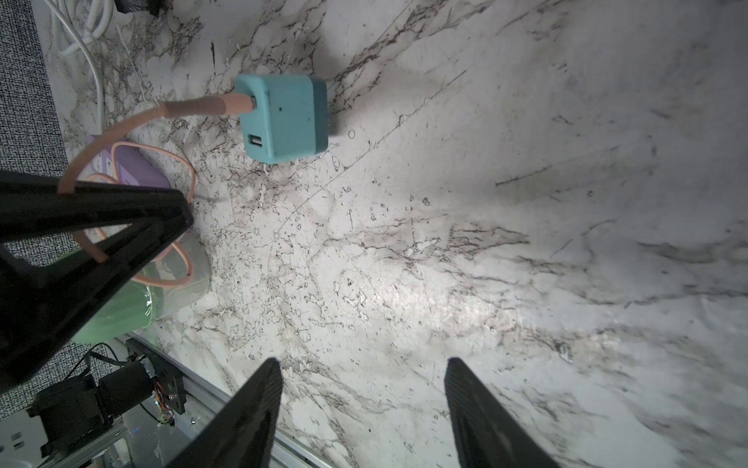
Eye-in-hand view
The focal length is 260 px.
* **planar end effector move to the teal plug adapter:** 4.6 cm left; 6.8 cm up
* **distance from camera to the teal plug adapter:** 14.6 cm
